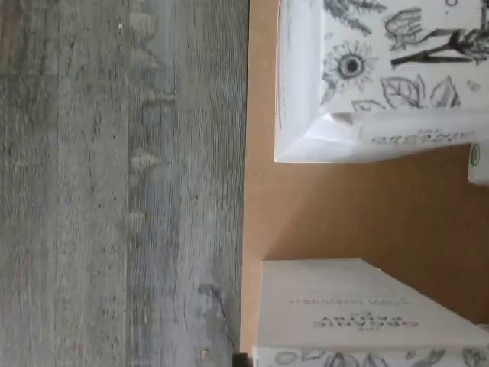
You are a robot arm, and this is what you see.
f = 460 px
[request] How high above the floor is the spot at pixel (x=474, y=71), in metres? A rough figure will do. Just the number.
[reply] 0.26
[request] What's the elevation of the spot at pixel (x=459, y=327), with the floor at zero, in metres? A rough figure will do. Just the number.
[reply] 0.25
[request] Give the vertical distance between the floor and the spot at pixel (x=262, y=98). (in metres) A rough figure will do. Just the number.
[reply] 0.07
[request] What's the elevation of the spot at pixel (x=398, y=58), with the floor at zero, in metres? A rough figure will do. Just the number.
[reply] 0.26
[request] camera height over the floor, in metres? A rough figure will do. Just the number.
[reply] 0.37
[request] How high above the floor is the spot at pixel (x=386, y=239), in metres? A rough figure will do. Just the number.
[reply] 0.08
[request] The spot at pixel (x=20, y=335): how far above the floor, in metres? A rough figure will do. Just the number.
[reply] 0.00
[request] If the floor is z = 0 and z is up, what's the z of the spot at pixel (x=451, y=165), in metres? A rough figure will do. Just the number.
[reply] 0.08
